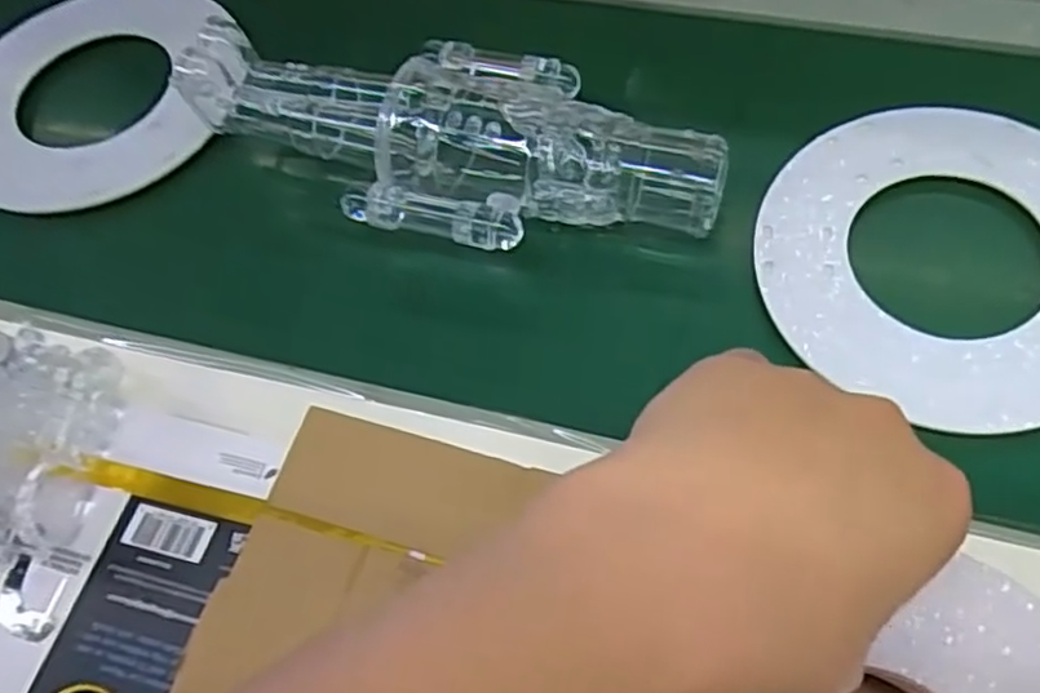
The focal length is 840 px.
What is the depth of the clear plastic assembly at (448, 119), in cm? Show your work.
Edge pixels: (170, 80), (726, 175)
True span: about 30.7 cm
Span in the image = sqrt((726 - 170)^2 + (175 - 80)^2) = 564 px
Depth = focal length * true span / span in the image = 840 * 30.7 / 564 = 45.7 cm
